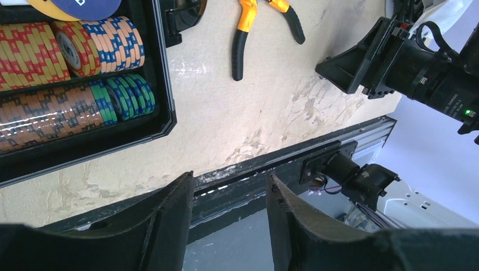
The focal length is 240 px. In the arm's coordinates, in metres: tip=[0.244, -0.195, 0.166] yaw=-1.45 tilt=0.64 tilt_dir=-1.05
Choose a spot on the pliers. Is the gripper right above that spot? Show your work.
Pliers: at (291, 16)
Going straight down, the gripper lands at: (165, 107)
Error right in the image ≈ 0.178 m
Error up in the image ≈ 0.059 m
Image right, in the arm's axes = (cos(yaw), sin(yaw)) = (cos(-1.45), sin(-1.45)) = (0.121, -0.993)
Image up, in the arm's axes = (-sin(yaw), cos(yaw)) = (0.993, 0.121)
Move = error right · image right + error up · image up = 0.178 · (0.121, -0.993) + 0.059 · (0.993, 0.121) = (0.080, -0.170) m
Target = tip + move = (0.244, -0.195) + (0.080, -0.170) = (0.324, -0.365) m
Distance to move = √(0.080² + (-0.170)²) = 0.188 m
Lined up (within 0.02 m)? 0.188 ≥ 0.02, so no
